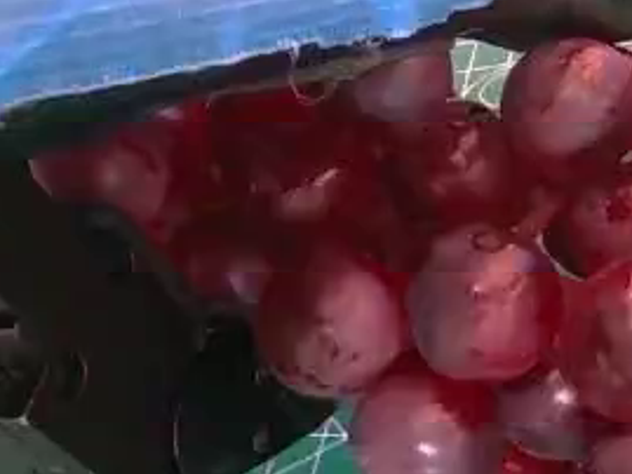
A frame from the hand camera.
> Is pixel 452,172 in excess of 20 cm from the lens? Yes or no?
No
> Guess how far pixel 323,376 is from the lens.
Approx. 10.4 cm
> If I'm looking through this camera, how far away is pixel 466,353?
Approx. 9.9 cm
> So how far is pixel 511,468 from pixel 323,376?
Approx. 2.4 cm
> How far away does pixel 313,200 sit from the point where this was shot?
Approx. 10.9 cm
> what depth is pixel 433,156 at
Approx. 10.8 cm
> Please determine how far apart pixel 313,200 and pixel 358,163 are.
Approx. 0.7 cm
